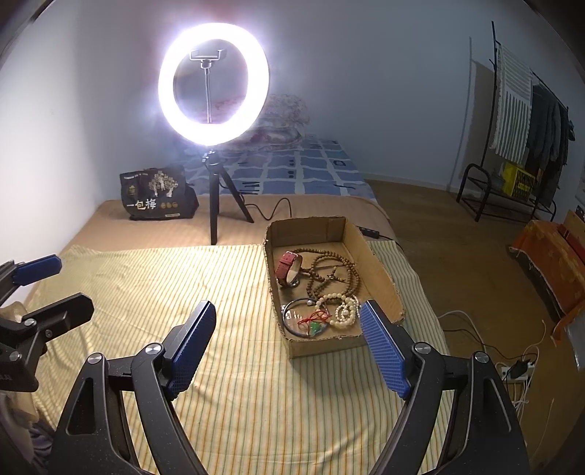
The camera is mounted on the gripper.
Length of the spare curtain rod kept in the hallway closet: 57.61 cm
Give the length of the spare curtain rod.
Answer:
57.61 cm
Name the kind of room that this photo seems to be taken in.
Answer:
a bedroom
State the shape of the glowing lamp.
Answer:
a round ring
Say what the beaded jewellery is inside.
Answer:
The beaded jewellery is in an open cardboard box.
I need to know which is nearer the camera, the black tripod at (215,205) or the yellow striped cloth at (226,365).
Answer:
yellow striped cloth
need distance the black tripod at (215,205) to the shallow cardboard box at (380,270)
Use cm. Just the number.
Answer:
36.2
